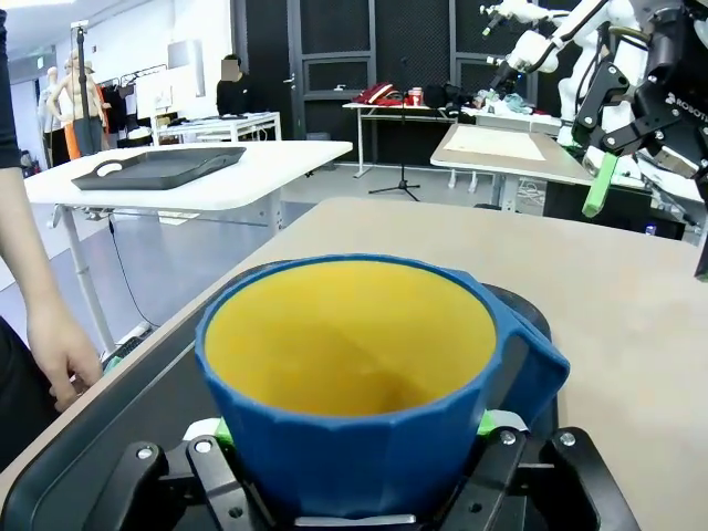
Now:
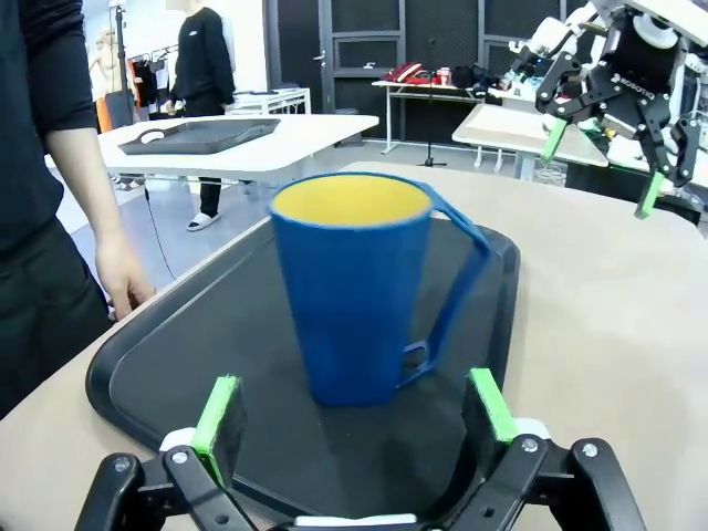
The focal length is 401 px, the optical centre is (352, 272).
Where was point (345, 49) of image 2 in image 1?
[315, 71]
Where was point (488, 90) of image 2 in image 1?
[461, 108]
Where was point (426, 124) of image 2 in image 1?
[399, 145]
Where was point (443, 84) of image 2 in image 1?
[415, 104]
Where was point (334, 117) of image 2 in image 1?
[305, 143]
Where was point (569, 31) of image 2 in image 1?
[551, 44]
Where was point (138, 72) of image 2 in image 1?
[107, 97]
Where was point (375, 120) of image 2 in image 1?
[348, 145]
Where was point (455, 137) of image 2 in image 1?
[433, 161]
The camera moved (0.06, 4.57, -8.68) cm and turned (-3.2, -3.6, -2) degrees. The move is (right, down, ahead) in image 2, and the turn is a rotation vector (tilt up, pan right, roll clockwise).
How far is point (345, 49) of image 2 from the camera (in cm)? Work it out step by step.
Match in image 1: (315, 71)
Lens distortion: too large to triangulate
Depth by eye ≈ 432.4 cm
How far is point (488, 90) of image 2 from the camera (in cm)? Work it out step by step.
Match in image 1: (461, 108)
Lens distortion: too large to triangulate
Depth by eye ≈ 332.7 cm
